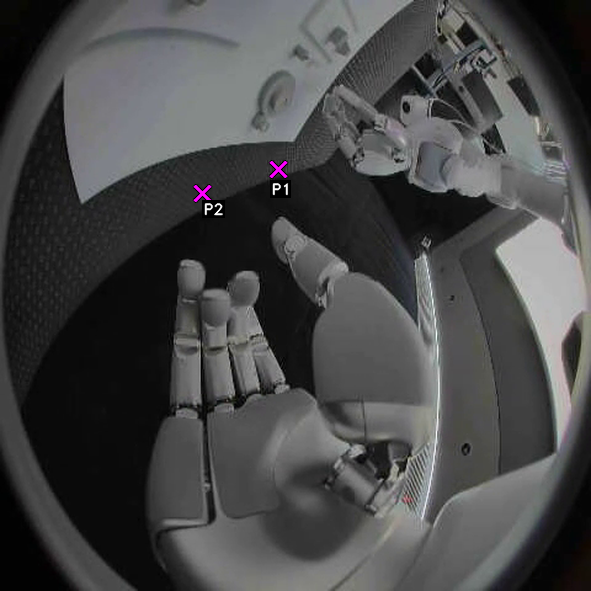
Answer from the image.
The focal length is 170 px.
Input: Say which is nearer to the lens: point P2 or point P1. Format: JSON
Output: {"result": "point P2"}
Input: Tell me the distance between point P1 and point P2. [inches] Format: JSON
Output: {"result_in": 10.1}
